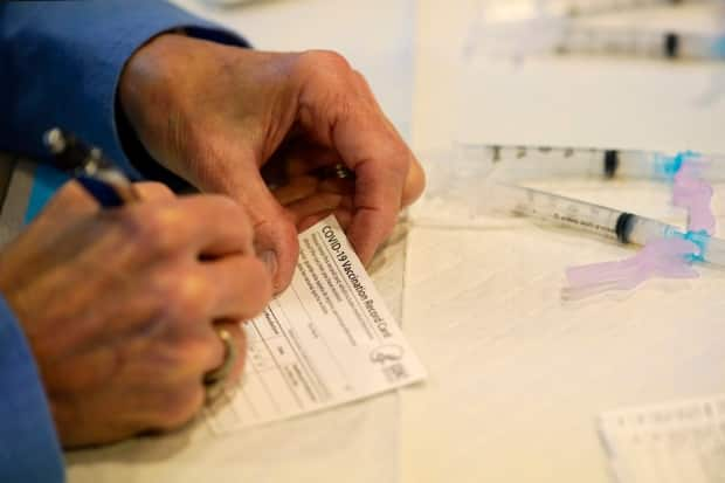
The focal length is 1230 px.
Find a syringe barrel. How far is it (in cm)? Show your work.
Pixel: (556, 209)
Endpoints: (489, 192), (616, 225)
Apparent size = sqrt((616 - 489)^2 + (225 - 192)^2) = 131 px
Actual size: about 5.5 cm
Depth = focal length * actual size / apparent size = 1230 * 5.5 / 131 = 51.6 cm
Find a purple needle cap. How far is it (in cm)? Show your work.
Pixel: (634, 269)
Endpoints: (563, 290), (699, 250)
Apparent size = sqrt((699 - 563)^2 + (290 - 250)^2) = 142 px
Actual size: about 5.6 cm
Depth = focal length * actual size / apparent size = 1230 * 5.6 / 142 = 48.5 cm
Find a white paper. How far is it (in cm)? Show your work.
Pixel: (318, 340)
Endpoints: (229, 432), (367, 275)
Apparent size = sqrt((367 - 229)^2 + (432 - 275)^2) = 209 px
Actual size: about 7.6 cm
Depth = focal length * actual size / apparent size = 1230 * 7.6 / 209 = 44.7 cm
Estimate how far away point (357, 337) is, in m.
0.447
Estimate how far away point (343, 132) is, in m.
0.480
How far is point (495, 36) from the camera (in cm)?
62.2
